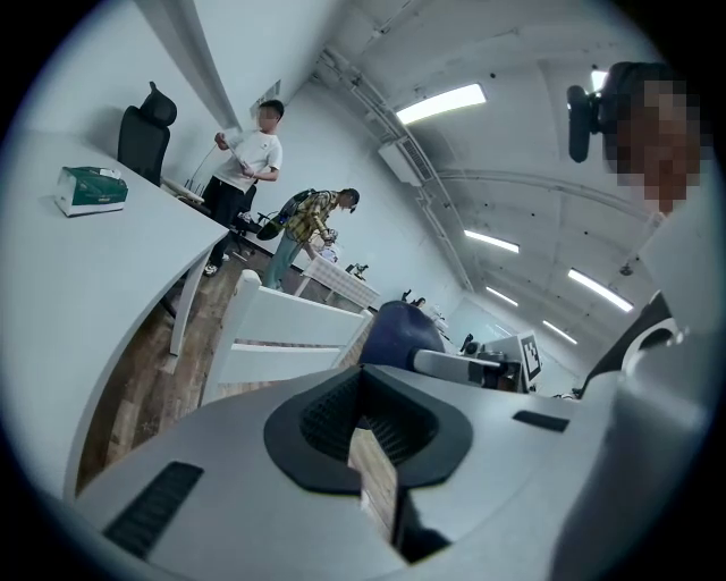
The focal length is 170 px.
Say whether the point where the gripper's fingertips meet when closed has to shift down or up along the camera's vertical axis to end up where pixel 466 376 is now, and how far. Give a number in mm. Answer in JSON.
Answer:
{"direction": "down", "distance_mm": 36}

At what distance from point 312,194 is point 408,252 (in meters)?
3.054

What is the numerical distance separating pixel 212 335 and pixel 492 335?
22.143 ft

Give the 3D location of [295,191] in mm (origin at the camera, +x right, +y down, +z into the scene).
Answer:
(-1092, -1591, 2558)

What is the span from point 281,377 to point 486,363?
41.0 centimetres

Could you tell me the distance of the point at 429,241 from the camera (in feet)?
14.322

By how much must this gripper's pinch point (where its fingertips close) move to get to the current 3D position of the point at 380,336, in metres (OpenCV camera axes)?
(0.011, -0.004, 0.054)

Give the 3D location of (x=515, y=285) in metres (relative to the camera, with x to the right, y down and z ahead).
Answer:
(5.138, -0.021, 4.560)

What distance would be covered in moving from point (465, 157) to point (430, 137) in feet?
2.234

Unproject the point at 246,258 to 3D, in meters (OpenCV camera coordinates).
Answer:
(-1.622, -0.397, 2.165)

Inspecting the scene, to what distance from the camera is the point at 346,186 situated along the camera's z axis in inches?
113.56

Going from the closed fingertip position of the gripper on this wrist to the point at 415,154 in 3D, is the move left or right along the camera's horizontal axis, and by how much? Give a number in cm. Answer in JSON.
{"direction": "right", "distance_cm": 91.0}

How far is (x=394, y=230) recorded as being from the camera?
3743 millimetres

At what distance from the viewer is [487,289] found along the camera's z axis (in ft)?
17.762

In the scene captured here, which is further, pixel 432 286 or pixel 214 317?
pixel 432 286

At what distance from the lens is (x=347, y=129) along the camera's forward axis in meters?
2.385

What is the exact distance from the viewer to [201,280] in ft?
3.884

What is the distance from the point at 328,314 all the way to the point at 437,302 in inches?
239.10

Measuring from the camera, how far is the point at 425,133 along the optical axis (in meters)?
2.222

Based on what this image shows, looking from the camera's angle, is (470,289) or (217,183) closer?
(217,183)

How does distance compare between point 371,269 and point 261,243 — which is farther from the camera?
point 371,269

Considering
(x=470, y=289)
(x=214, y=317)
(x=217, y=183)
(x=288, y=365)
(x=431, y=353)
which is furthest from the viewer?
(x=470, y=289)

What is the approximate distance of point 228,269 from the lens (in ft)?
5.344

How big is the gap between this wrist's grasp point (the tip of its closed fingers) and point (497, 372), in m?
0.149

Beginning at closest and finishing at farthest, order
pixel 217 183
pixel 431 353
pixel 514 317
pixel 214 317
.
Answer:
pixel 431 353 → pixel 214 317 → pixel 217 183 → pixel 514 317

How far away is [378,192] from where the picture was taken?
10.437 feet

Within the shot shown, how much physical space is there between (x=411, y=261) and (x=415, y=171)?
2.234 m
